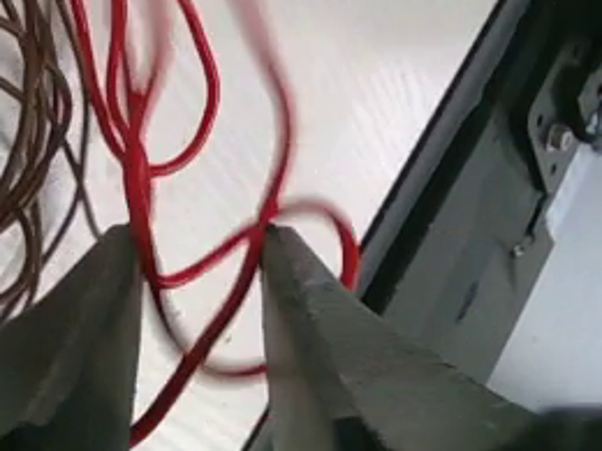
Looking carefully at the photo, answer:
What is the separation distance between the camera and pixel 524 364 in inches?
20.43

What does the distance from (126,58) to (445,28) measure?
0.533 feet

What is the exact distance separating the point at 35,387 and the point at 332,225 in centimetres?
23.8

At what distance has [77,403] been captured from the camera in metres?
0.078

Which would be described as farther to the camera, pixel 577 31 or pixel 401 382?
pixel 577 31

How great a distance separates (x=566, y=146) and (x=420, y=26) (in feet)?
0.445

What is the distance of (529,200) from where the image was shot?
1.454 feet

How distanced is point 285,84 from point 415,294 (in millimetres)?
139

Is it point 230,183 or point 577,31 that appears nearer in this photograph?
point 230,183

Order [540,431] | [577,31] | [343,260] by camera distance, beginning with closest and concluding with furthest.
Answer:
1. [540,431]
2. [343,260]
3. [577,31]

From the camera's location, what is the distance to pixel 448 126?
1.207 ft

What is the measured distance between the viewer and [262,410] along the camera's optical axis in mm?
315

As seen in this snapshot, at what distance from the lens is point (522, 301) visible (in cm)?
48.0

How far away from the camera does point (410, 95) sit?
33.3 cm

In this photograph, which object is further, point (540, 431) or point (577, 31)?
point (577, 31)

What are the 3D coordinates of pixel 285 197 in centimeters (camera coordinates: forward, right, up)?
(28.8, -0.5, 0.9)

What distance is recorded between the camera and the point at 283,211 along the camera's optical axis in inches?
11.38

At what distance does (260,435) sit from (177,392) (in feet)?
0.198

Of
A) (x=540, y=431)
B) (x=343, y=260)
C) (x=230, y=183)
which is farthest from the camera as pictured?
(x=343, y=260)

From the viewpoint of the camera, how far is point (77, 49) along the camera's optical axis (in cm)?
19.9

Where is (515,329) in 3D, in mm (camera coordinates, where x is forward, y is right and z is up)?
(487, 109, -52)

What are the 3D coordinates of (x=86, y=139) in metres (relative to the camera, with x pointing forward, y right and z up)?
(0.210, -0.051, 0.020)

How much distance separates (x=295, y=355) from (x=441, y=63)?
26.7cm
